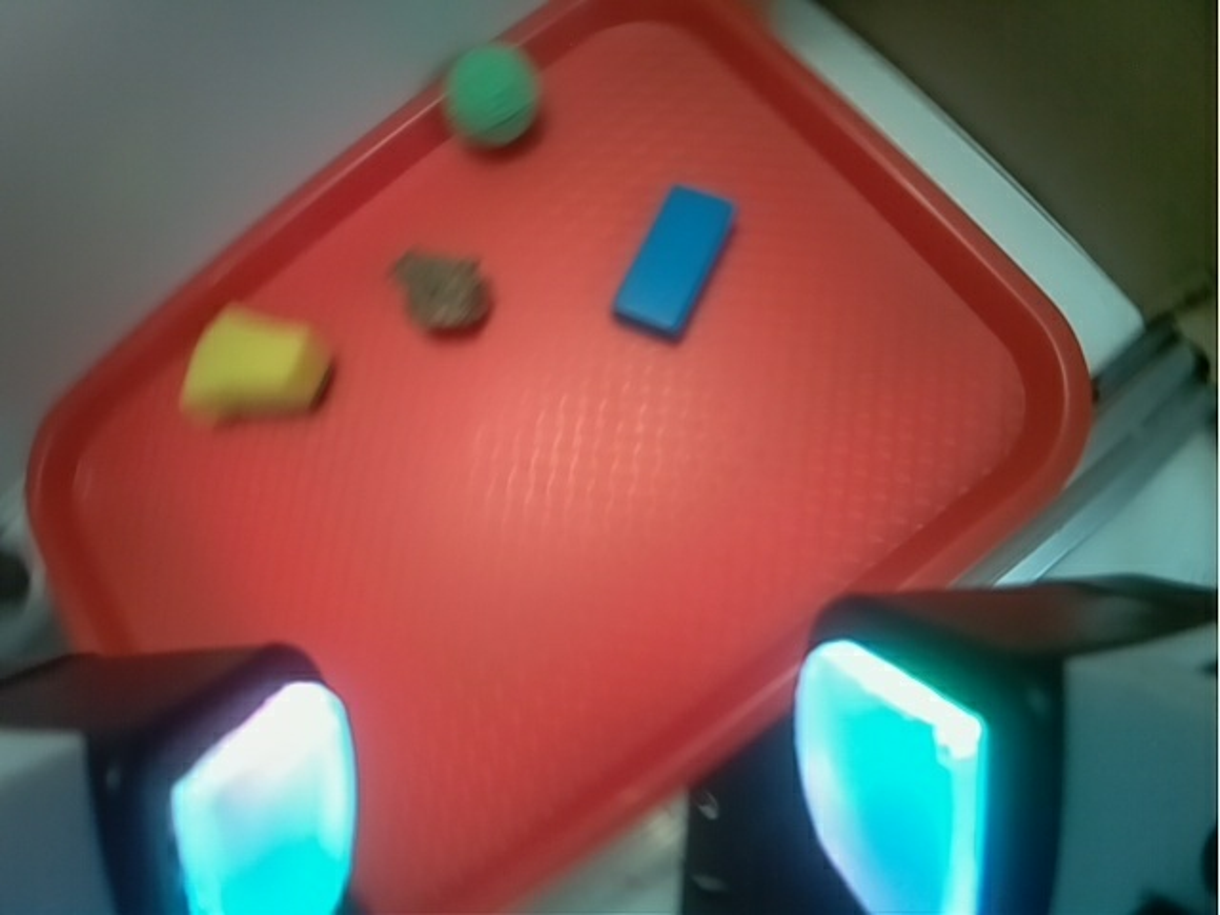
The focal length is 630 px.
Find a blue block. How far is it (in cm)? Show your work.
Pixel: (677, 260)
Opposite edges: (643, 327), (708, 193)
Span in the image = √((708 − 643)² + (327 − 193)²) = 149 px
Physical span ≈ 6.4 cm
Depth = focal length × physical span / span in the image = 630 × 6.4 / 149 = 27.1 cm
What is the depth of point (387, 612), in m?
0.258
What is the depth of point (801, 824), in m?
0.210
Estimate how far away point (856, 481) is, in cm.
24.6
